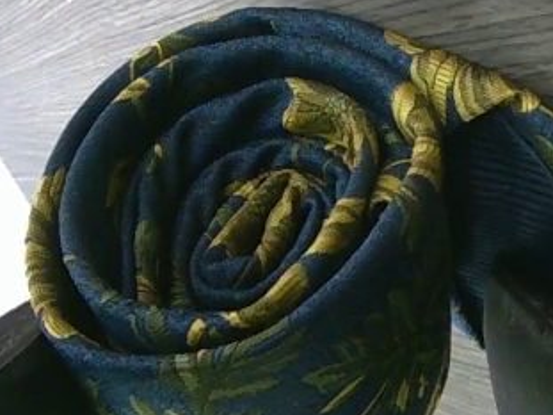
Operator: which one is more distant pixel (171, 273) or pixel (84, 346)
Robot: pixel (171, 273)
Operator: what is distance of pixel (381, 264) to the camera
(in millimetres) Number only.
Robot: 106
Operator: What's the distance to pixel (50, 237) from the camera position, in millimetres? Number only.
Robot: 124
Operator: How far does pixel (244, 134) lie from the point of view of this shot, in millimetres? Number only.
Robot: 141
